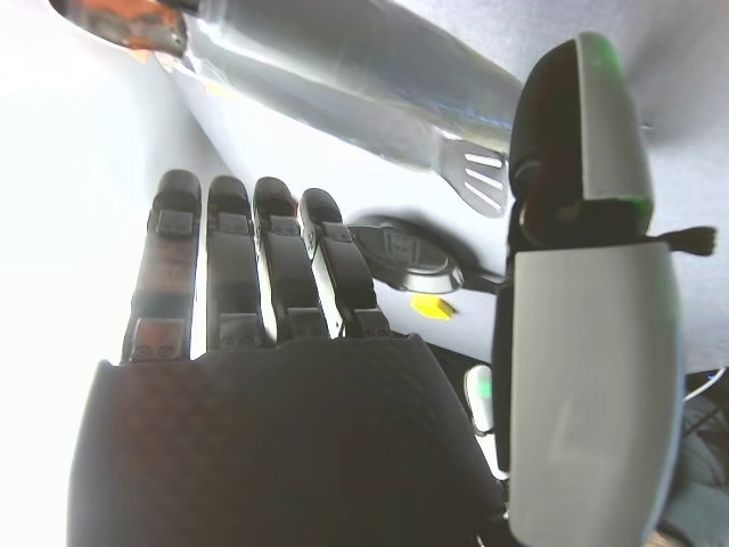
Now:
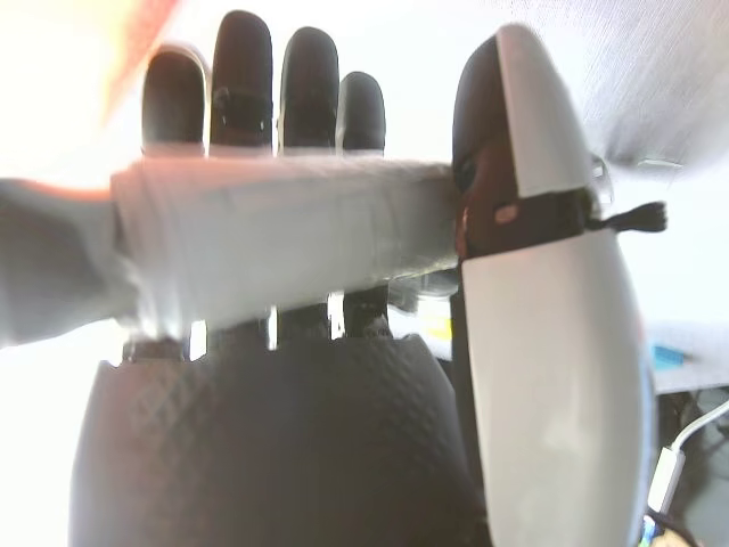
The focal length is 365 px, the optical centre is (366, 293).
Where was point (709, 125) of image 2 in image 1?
[671, 90]
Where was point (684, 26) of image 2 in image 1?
out of view
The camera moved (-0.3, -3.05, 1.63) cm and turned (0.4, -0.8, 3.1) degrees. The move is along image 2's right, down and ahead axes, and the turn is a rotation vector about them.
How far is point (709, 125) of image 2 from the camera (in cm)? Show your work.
Same point in image 1: (671, 90)
Lens distortion: too large to triangulate
Depth by eye ≈ 13.5 cm
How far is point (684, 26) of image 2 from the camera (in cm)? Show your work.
Same point in image 1: out of view, so can't triangulate
Depth by eye ≈ 10.7 cm
